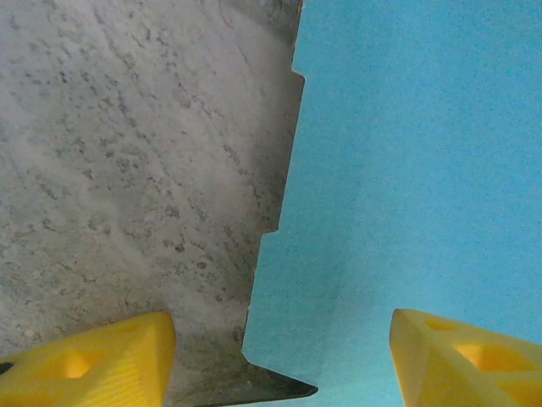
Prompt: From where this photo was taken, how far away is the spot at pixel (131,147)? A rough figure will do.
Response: 0.08 metres

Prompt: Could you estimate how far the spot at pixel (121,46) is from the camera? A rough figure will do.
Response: 0.07 metres

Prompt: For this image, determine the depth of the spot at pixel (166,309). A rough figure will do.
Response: 0.09 metres

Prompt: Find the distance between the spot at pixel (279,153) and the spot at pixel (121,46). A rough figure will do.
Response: 0.05 metres

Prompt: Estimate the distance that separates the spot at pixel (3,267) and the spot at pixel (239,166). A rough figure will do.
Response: 0.06 metres

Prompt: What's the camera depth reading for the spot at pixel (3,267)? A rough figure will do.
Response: 0.07 metres

